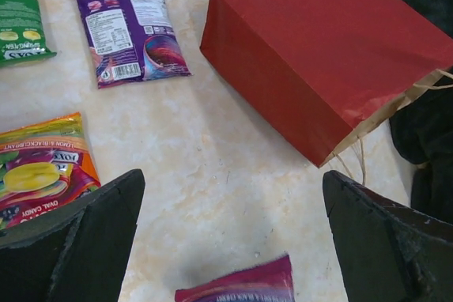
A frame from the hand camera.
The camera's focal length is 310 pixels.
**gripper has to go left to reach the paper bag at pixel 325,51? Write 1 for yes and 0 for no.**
0

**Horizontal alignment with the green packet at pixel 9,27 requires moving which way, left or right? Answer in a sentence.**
Relative to the gripper, the green packet at pixel 9,27 is on the left.

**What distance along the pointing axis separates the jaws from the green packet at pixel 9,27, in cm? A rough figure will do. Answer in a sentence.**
The forward offset of the green packet at pixel 9,27 from the gripper's fingertips along the gripper's axis is 25 cm.

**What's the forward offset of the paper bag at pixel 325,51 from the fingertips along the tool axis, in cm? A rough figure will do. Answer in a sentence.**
Ignoring sideways offset, the paper bag at pixel 325,51 is ahead of the fingertips along the tool axis by 26 cm.

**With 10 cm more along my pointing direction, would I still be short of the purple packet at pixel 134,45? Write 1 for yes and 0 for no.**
1

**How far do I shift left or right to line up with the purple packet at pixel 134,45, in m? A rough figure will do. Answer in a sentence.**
Centering the tool tip on the purple packet at pixel 134,45 calls for a sideways translation of 0.14 m left.

